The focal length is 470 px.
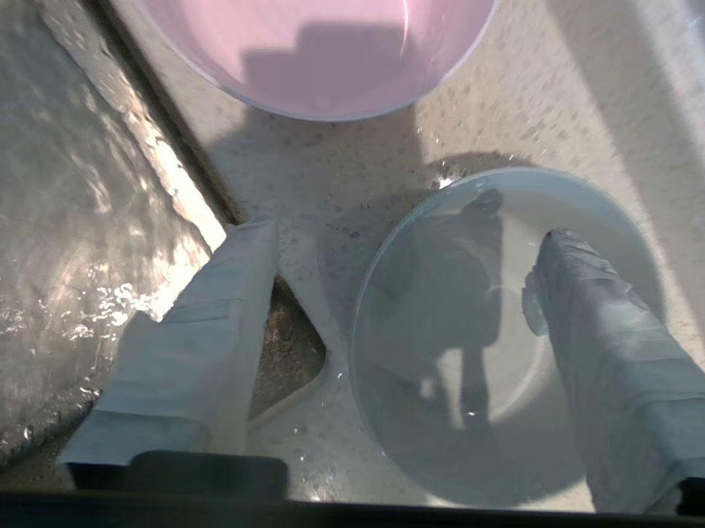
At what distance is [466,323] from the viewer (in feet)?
0.69

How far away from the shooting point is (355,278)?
0.20 metres

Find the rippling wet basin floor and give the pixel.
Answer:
(2,221)

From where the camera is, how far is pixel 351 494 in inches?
8.21

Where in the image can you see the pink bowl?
[324,50]

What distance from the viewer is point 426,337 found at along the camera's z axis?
211mm

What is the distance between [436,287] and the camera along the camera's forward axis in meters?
0.21

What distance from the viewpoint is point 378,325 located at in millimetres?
207

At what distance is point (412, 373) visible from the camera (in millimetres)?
209

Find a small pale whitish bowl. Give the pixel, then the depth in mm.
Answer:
[449,331], 211 mm

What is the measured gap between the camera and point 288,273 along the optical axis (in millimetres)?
203
